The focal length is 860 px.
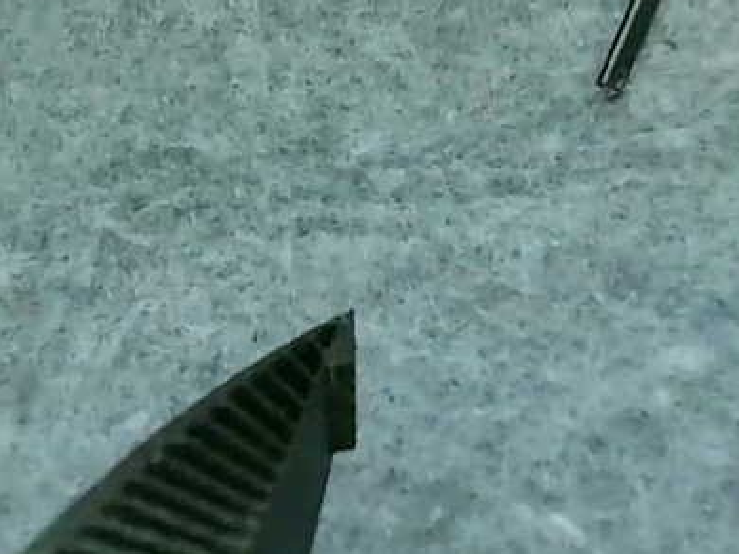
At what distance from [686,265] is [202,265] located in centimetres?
7.9

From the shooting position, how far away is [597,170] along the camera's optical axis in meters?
0.135

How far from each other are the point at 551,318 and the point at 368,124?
4.4 cm

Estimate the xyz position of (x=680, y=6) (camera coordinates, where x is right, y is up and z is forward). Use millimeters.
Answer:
(50, 43, 134)

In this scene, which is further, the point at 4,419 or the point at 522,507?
the point at 4,419

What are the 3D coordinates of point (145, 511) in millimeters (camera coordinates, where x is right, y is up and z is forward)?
(-22, -23, 88)

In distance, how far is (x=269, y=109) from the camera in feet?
0.483

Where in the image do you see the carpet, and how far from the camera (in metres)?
(73, 42), 0.157 metres

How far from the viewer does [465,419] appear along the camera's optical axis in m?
0.136

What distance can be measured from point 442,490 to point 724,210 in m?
0.061

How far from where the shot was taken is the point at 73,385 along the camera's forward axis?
151mm

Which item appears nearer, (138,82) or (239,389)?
(239,389)

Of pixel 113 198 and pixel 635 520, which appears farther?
pixel 113 198

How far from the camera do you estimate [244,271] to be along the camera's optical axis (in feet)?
0.478

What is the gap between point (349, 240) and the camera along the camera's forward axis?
142 mm

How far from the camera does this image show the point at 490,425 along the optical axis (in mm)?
135

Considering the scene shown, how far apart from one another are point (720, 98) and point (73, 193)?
0.362 ft

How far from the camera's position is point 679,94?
13.3cm
